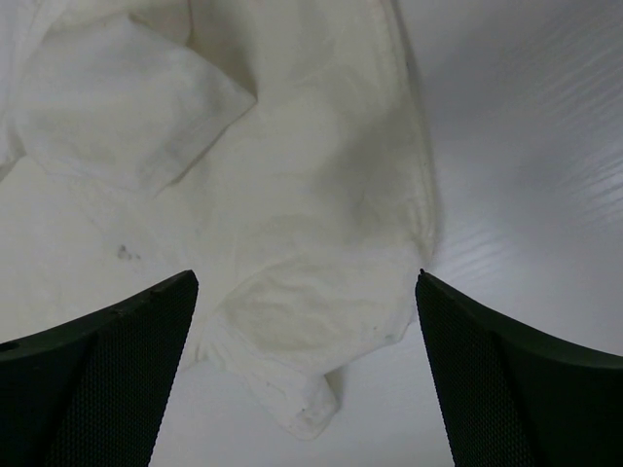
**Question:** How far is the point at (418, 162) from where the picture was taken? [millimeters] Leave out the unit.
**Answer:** 197

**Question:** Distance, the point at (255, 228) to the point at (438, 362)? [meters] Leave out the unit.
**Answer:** 0.153

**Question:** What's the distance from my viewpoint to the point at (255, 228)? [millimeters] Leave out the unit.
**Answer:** 244

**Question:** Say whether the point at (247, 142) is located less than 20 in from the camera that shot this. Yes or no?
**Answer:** yes

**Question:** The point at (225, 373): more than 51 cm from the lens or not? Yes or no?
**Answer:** no

